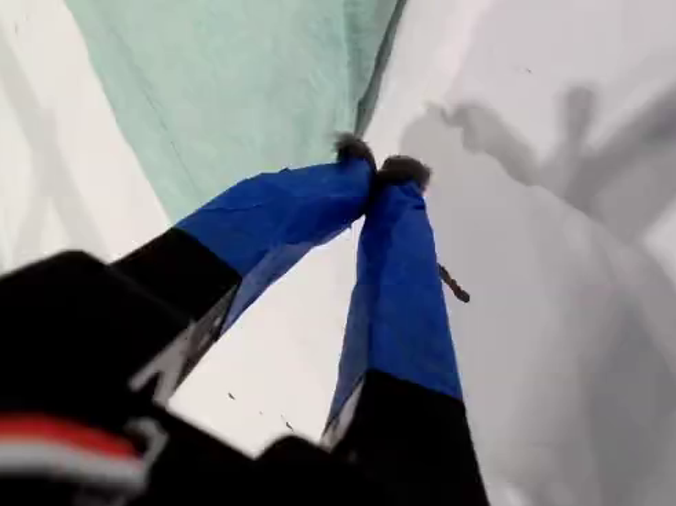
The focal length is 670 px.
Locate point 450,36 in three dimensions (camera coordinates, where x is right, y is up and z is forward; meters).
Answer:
(0.030, 0.057, 0.175)

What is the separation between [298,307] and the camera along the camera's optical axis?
0.775 feet

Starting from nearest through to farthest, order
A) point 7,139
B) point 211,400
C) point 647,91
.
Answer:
1. point 647,91
2. point 211,400
3. point 7,139

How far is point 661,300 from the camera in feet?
0.48

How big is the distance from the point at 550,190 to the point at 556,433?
0.206ft

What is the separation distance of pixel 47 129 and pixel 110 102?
79mm

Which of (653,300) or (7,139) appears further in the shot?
(7,139)

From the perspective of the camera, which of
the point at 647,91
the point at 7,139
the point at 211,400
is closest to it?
the point at 647,91

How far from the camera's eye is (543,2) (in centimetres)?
15.5

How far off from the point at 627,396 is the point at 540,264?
0.04 m

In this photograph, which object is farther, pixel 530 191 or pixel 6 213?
pixel 6 213

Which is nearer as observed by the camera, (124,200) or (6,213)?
(124,200)

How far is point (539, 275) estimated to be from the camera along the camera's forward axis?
0.17 meters

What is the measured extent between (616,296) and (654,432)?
32 mm

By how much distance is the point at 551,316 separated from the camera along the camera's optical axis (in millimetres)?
168

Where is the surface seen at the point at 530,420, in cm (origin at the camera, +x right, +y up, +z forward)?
(5.1, -4.4, 17.7)

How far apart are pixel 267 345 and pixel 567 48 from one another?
152 mm

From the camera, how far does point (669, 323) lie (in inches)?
5.79

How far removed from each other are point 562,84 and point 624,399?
0.248 feet

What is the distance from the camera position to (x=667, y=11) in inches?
5.34

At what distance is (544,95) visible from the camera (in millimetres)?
158

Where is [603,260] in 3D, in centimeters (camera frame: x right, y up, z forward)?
(6.2, -0.2, 15.5)

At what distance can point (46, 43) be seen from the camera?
358 millimetres
